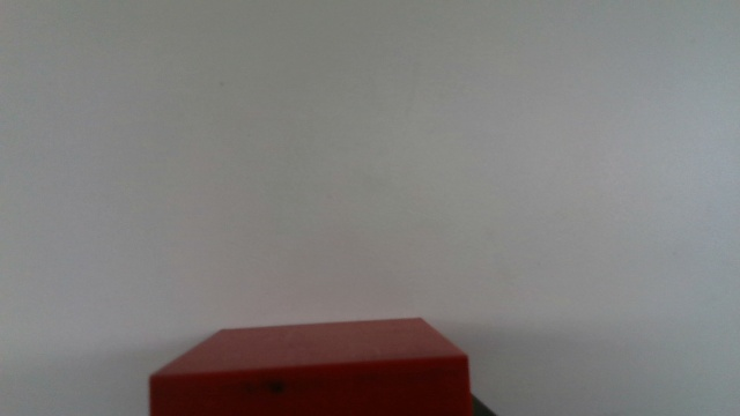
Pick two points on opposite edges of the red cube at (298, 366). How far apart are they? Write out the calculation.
Actual size ≈ 4.9 cm
Opposite edges: (163, 366), (468, 366)
Apparent size = 468 − 163 = 305 px
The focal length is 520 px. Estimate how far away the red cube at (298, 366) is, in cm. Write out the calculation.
Distance = focal length × actual size / apparent size = 520 × 4.9 / 305 = 8.4 cm
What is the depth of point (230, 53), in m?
0.12
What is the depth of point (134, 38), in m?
0.12
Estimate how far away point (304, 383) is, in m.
0.08
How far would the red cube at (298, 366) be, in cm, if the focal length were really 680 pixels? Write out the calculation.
Distance = focal length × actual size / apparent size = 680 × 4.9 / 305 = 10.9 cm
